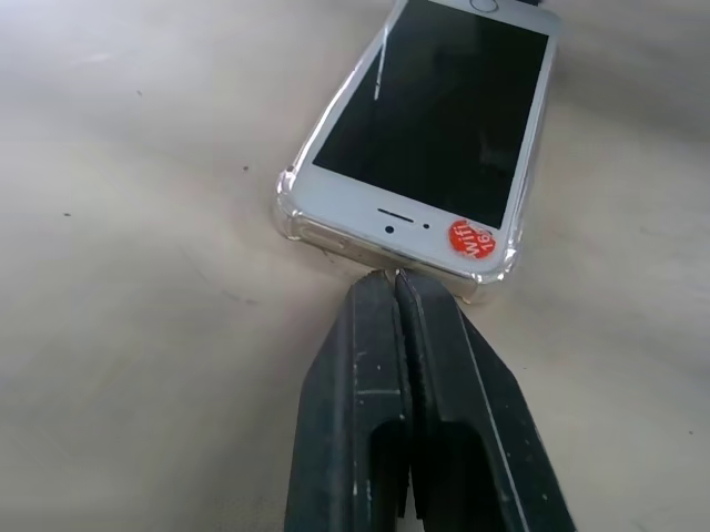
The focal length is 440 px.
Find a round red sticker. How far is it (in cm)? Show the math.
Position in the image: (474, 243)
Edge pixels: (450, 230), (493, 251)
Size in the image = √((493 − 450)² + (251 − 230)²) = 48 px
Physical size ≈ 1.1 cm
Depth = focal length × physical size / size in the image = 440 × 1.1 / 48 = 10.1 cm
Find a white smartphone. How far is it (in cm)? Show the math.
Position in the image: (411, 176)
Edge pixels: (335, 96), (534, 163)
Size in the image = √((534 − 335)² + (163 − 96)²) = 210 px
Physical size ≈ 5.8 cm
Depth = focal length × physical size / size in the image = 440 × 5.8 / 210 = 12.2 cm
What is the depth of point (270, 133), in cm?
12.4
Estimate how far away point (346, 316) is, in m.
0.074
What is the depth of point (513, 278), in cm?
11.5
